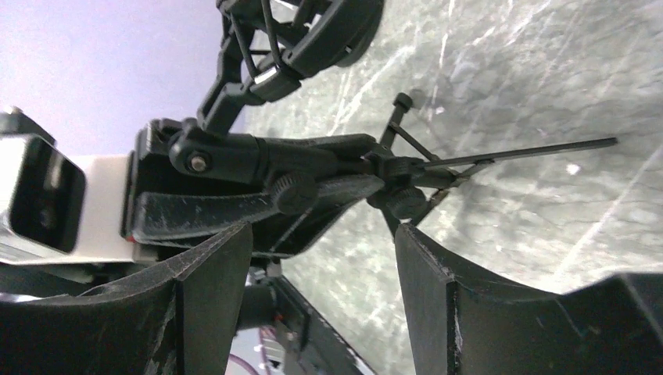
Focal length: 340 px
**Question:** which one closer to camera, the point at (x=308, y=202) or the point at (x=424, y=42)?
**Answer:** The point at (x=308, y=202), by the look of it.

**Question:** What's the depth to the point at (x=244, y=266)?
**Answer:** It's roughly 13.8 cm from the lens.

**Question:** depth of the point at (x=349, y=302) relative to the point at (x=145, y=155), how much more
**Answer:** About 20.3 cm further away.

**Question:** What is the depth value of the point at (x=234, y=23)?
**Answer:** 11.3 cm, roughly.

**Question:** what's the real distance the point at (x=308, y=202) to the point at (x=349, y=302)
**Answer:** About 24.1 cm, straight-line.

